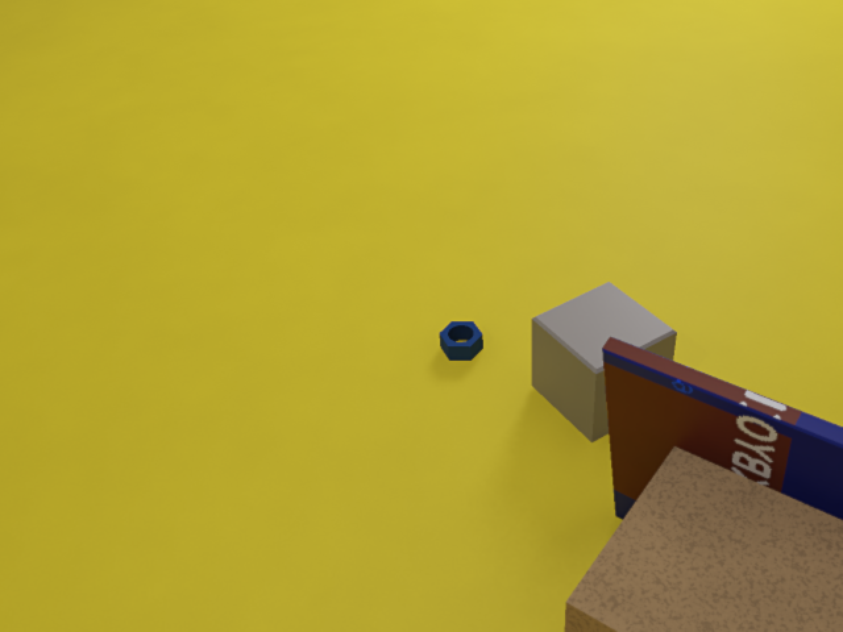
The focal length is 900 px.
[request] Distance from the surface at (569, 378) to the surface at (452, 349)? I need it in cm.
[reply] Approximately 5 cm.
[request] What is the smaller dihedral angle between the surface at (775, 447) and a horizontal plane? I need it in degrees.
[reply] Approximately 79°.
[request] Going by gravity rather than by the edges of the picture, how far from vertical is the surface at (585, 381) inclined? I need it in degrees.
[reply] Approximately 0°.
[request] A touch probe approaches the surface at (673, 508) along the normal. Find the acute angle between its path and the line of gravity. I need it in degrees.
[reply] Approximately 0°.
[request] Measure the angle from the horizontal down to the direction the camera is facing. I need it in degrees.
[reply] Approximately 40°.
